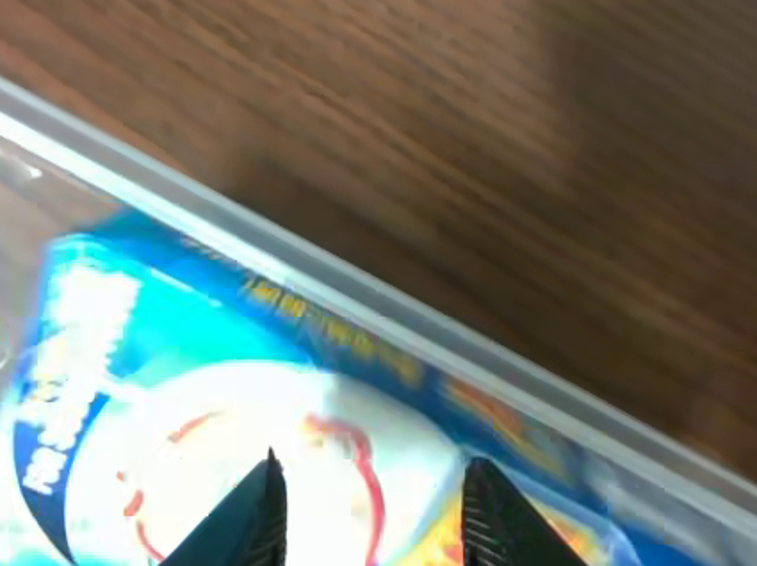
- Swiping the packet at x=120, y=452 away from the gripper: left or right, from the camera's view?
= left
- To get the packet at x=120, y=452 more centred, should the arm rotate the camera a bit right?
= no
